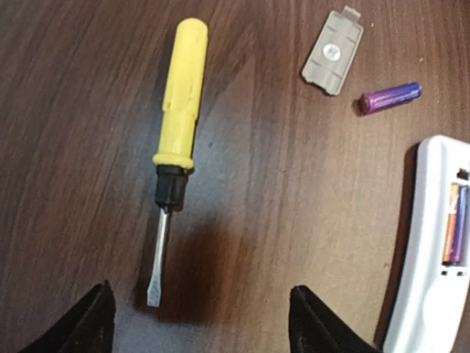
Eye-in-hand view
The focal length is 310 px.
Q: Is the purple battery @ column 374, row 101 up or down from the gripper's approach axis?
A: In gripper coordinates, pointing straight at the purple battery @ column 374, row 101 requires the gripper to move up.
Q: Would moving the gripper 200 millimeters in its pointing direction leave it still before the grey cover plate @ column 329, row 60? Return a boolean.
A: False
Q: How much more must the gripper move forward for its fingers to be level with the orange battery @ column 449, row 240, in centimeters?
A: 2.8 centimeters ahead.
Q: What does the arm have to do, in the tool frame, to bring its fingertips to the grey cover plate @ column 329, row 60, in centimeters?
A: It's 7.5 centimeters right, 6.2 centimeters up and 10.8 centimeters forward.
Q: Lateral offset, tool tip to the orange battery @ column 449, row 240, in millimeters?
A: Something like 134 millimeters right.
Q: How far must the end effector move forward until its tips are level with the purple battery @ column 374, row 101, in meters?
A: Roughly 0.086 meters ahead of the tips.
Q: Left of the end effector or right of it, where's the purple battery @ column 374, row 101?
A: For the purple battery @ column 374, row 101, it's right.
